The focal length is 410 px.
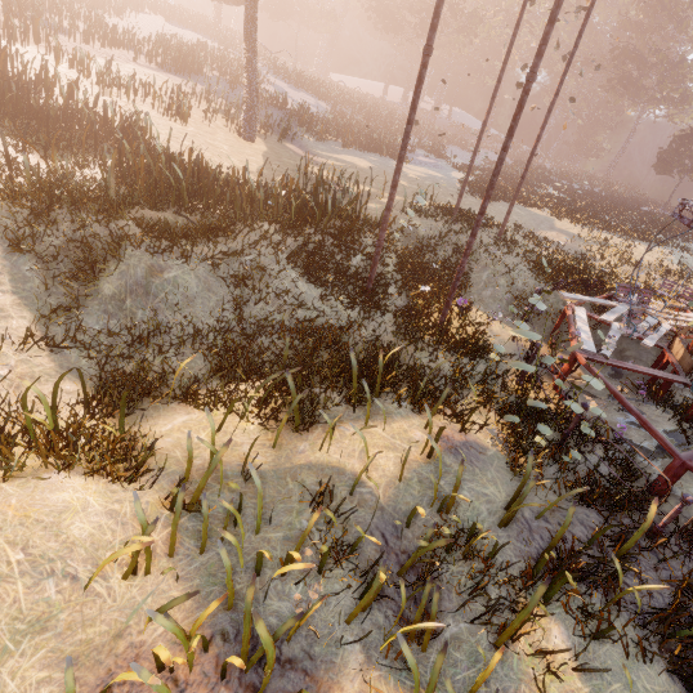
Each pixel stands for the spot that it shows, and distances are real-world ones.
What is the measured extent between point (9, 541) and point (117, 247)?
567 cm

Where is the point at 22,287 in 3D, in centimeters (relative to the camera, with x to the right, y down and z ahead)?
(-575, -105, 772)

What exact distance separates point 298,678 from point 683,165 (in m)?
53.2

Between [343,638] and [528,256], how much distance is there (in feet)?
47.1

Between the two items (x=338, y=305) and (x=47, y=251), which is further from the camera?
(x=338, y=305)

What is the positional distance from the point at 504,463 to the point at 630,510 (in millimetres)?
2042

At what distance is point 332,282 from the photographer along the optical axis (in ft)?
34.0

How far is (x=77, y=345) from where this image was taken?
7531 millimetres

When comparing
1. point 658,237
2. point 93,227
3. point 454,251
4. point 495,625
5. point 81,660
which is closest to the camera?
point 81,660

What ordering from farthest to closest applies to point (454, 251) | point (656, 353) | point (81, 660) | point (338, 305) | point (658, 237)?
point (658, 237)
point (454, 251)
point (656, 353)
point (338, 305)
point (81, 660)

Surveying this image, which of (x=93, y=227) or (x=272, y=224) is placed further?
(x=272, y=224)

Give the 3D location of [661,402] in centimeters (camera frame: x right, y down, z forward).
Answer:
(752, 133, 938)

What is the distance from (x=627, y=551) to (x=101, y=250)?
34.7 ft

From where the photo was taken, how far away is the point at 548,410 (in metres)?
8.18

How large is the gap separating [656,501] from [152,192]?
12.7m

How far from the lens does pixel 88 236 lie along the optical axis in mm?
8232

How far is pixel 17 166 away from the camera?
1055cm

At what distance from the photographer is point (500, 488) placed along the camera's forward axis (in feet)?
20.9

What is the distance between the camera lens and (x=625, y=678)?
14.4 feet

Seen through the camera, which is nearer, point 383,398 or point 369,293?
point 383,398

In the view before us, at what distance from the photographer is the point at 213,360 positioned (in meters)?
8.01

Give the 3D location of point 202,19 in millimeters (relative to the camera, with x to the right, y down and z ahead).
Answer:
(-15162, -34885, 45119)

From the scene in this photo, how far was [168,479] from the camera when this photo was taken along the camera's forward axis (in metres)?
5.27
